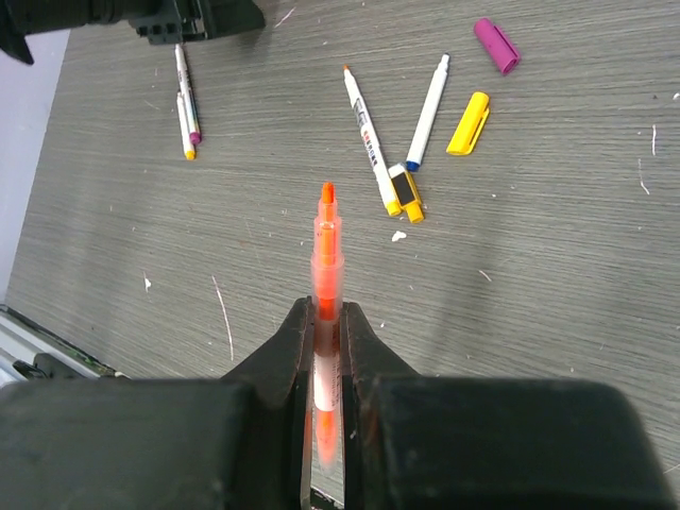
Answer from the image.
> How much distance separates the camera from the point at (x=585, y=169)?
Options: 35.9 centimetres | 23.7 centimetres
23.7 centimetres
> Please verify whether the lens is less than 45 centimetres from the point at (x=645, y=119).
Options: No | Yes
Yes
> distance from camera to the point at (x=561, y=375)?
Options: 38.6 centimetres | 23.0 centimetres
23.0 centimetres
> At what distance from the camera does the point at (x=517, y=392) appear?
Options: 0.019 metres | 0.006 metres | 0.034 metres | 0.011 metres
0.034 metres
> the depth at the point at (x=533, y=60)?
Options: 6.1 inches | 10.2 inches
10.2 inches
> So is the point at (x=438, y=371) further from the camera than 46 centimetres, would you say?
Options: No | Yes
No
